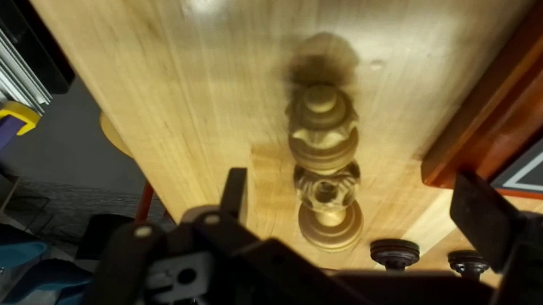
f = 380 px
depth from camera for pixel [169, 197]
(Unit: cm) 25.7 centimeters
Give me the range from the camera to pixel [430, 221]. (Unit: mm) 223 millimeters
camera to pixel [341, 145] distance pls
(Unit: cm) 13.4 centimeters
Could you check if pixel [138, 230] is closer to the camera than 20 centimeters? yes
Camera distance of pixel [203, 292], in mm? 115 millimeters
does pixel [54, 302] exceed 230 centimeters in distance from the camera yes
